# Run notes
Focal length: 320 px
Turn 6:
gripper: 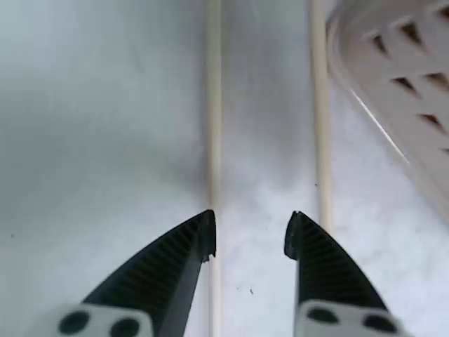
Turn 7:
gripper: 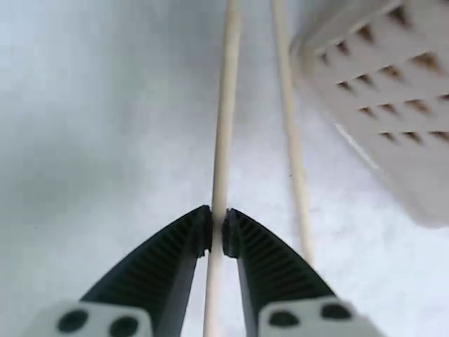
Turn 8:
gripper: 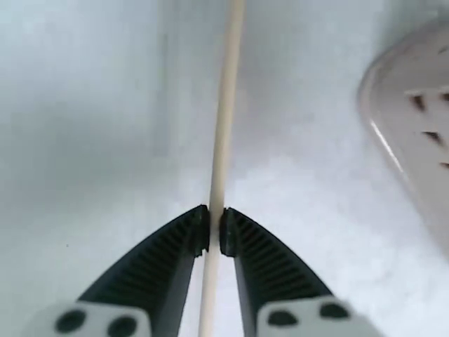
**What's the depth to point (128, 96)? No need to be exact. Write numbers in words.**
fifteen centimetres

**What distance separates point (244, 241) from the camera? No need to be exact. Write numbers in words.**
eleven centimetres

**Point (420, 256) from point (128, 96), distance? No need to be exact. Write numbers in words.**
eighteen centimetres

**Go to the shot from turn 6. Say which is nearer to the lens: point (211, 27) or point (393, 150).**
point (211, 27)

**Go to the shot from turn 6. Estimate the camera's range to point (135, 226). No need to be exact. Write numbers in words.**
sixteen centimetres

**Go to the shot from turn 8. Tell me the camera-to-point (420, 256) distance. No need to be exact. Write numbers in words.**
eighteen centimetres

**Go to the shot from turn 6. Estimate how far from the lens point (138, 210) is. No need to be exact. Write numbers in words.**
fifteen centimetres

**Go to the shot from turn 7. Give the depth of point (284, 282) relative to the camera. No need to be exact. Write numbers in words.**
nine centimetres

